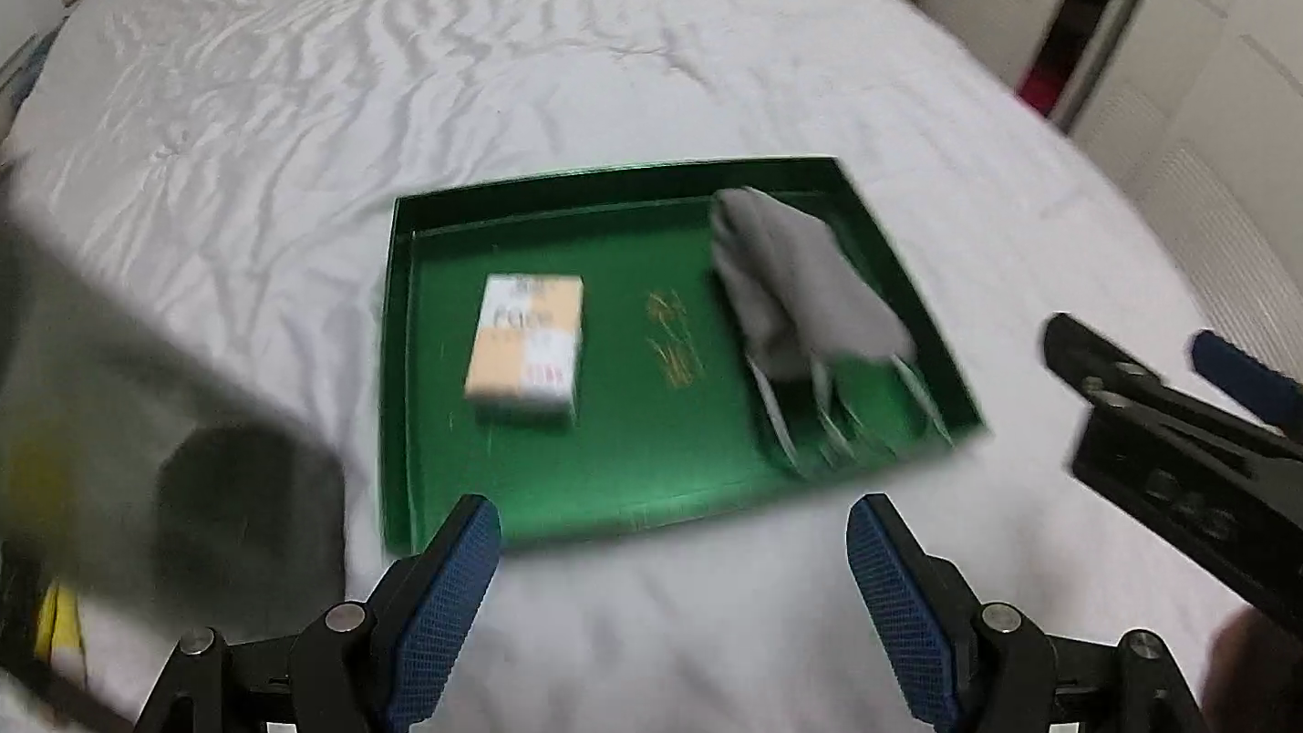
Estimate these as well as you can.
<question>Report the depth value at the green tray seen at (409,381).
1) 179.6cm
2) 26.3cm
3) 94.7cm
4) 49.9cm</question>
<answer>2)</answer>
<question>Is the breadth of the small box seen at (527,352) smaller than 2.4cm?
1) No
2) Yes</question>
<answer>1)</answer>
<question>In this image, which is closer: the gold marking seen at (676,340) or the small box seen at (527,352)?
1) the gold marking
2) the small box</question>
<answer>2)</answer>
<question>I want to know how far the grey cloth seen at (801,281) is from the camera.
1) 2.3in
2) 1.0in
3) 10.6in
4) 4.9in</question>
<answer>3)</answer>
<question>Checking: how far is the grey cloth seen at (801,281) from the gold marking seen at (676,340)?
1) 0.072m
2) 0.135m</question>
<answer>1)</answer>
